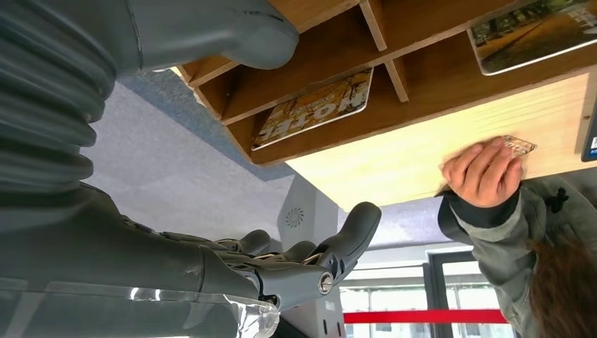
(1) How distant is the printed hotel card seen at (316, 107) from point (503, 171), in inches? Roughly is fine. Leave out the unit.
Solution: 16
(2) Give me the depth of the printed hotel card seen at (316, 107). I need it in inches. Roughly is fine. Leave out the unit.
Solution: 6
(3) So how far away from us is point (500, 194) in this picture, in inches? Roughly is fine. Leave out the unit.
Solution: 18
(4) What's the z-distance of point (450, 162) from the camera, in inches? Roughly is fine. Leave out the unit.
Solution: 19
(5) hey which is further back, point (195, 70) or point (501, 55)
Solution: point (195, 70)
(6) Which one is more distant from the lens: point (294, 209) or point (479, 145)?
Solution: point (294, 209)
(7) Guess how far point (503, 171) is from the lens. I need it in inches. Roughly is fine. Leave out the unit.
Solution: 17
